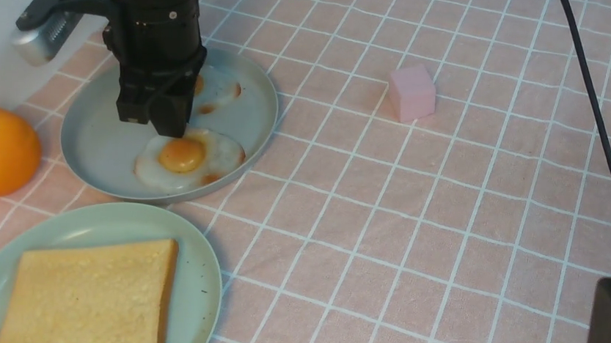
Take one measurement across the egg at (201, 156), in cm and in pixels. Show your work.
Physical size ≈ 9.5 cm
Edges: (134, 173), (241, 146)
Size in pixels = sqrt((241 - 134)^2 + (173 - 146)^2) = 110 px
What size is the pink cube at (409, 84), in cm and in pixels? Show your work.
Physical size ≈ 5.1 cm
Edges: (403, 67), (420, 116)
Size in pixels = sqrt((420 - 403)^2 + (116 - 67)^2) = 52 px
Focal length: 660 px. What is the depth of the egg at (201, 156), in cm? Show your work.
Distance from the camera = focal length * physical size / size in pixels = 660 * 9.5 / 110 = 57.0 cm
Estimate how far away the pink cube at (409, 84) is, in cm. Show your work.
Distance from the camera = focal length * physical size / size in pixels = 660 * 5.1 / 52 = 64.7 cm
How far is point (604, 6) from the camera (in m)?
0.773
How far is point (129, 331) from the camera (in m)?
0.471
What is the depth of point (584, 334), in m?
0.498
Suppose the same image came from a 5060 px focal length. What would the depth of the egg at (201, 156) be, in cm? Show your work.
Distance from the camera = focal length * physical size / size in pixels = 5060 * 9.5 / 110 = 437.0 cm
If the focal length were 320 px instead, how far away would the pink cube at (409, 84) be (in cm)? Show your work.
Distance from the camera = focal length * physical size / size in pixels = 320 * 5.1 / 52 = 31.4 cm
